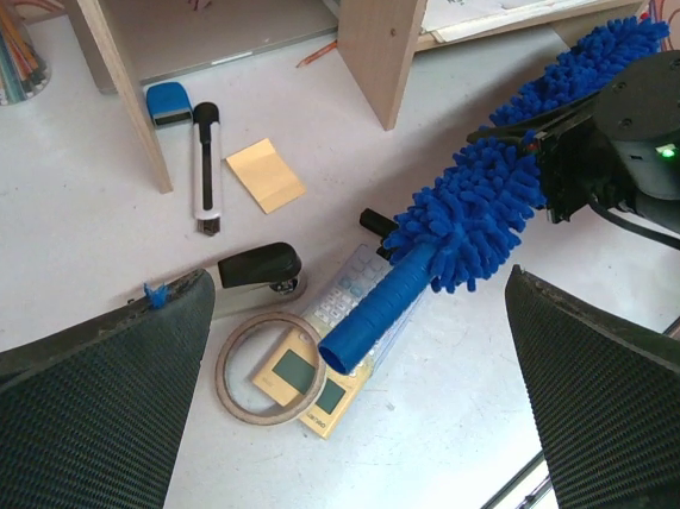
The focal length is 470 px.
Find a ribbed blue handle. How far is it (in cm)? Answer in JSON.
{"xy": [355, 335], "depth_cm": 25.7}
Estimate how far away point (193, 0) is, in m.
0.600
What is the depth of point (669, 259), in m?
0.504
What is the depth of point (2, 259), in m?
0.415
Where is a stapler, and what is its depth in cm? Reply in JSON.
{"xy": [262, 276], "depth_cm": 38.7}
